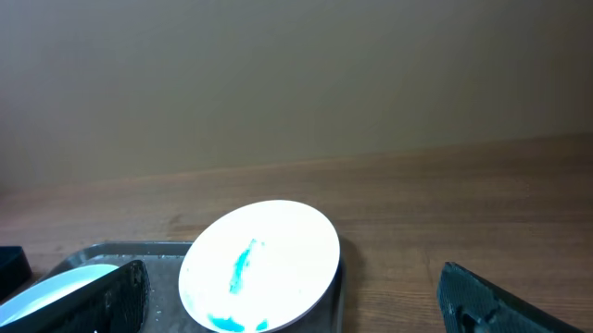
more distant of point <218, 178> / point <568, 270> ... Point <218, 178>
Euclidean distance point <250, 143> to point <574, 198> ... 20.7 inches
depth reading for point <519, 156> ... 19.7 inches
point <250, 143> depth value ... 25.1 inches
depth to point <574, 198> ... 15.1 inches
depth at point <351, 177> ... 21.2 inches
